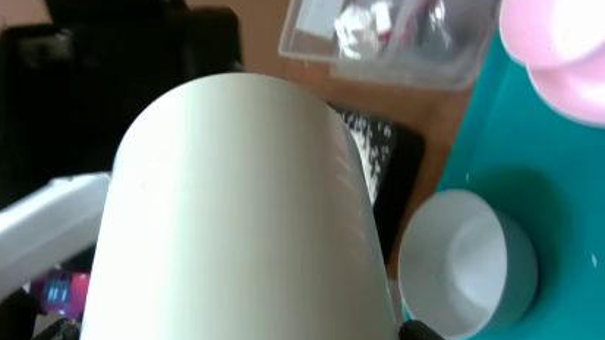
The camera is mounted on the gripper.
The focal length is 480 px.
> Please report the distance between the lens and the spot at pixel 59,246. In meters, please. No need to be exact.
0.32m
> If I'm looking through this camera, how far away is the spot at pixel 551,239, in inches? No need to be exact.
15in
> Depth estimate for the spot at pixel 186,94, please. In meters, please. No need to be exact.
0.10m
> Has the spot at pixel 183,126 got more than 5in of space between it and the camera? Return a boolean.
false
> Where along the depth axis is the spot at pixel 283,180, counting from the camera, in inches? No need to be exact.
4in
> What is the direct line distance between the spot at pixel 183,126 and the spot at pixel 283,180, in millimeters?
24mm
